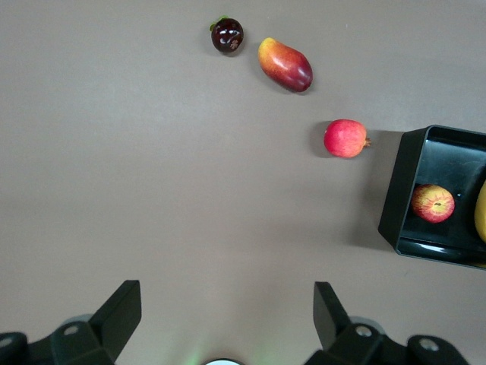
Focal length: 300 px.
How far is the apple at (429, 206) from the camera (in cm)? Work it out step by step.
Real size ≈ 7.0 cm
Edges: (424, 219), (440, 186)
Size in the image = √((440 - 424)² + (219 - 186)²) = 37 px
Distance from the camera = focal length · real size / size in the image = 300 · 7.0 / 37 = 56.8 cm
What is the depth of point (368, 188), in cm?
62.6
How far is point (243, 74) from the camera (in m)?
0.60
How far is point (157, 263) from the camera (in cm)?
66.7
